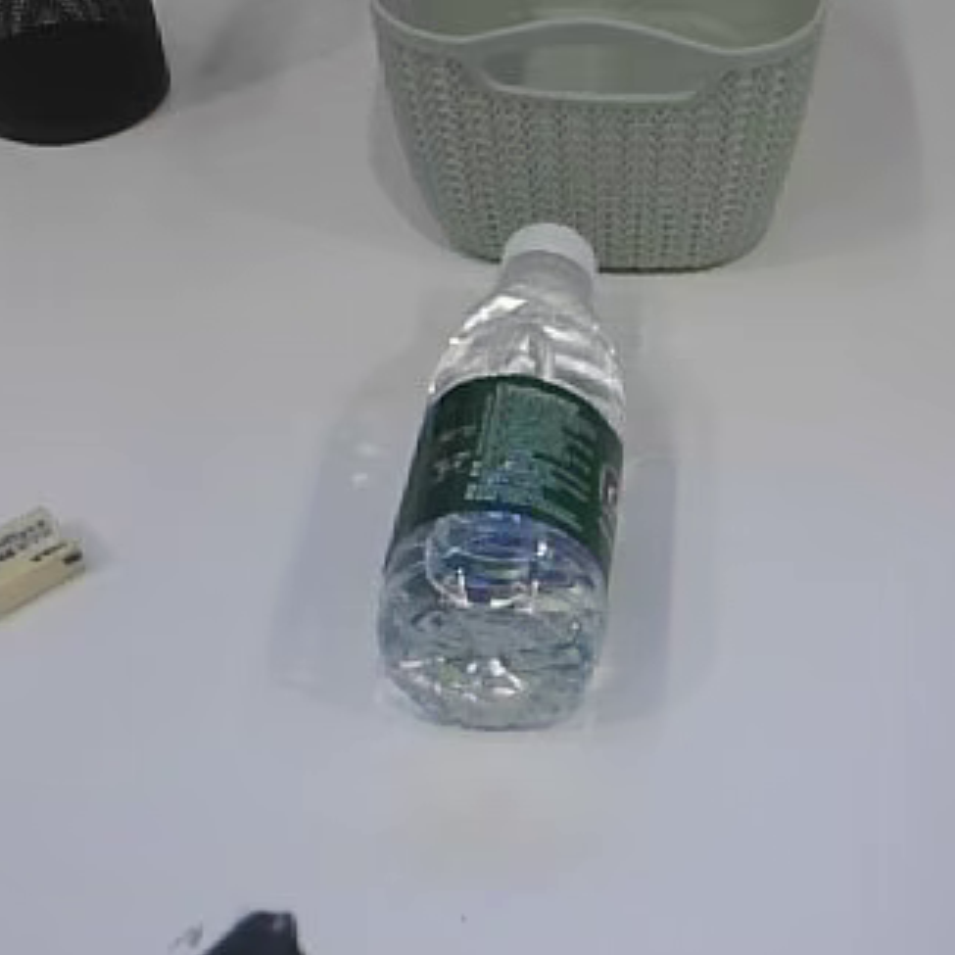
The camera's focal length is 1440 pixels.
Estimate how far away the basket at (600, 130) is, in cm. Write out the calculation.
Real span ≈ 13.6 cm
Edge pixels: (398, 135), (797, 135)
Span in pixels = 797 − 398 = 399 px
Distance = focal length × real span ÷ span in pixels = 1440 × 13.6 ÷ 399 = 49.1 cm
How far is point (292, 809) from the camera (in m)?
0.383
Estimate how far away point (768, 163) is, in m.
0.493
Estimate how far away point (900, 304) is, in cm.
51.9
